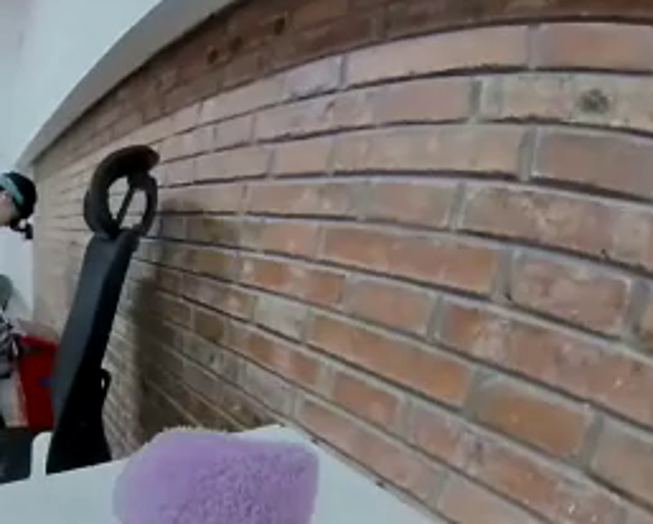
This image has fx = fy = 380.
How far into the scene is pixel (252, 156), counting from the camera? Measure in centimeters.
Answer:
The depth is 66.1 cm.
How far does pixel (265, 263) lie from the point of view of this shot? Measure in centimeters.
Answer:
Somewhere near 61.7 cm.
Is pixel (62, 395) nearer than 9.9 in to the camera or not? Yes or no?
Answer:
No.
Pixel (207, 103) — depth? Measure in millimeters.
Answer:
Looks like 769 mm.
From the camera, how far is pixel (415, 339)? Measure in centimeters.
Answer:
Approximately 43.8 cm.
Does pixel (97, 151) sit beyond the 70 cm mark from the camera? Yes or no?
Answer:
Yes.
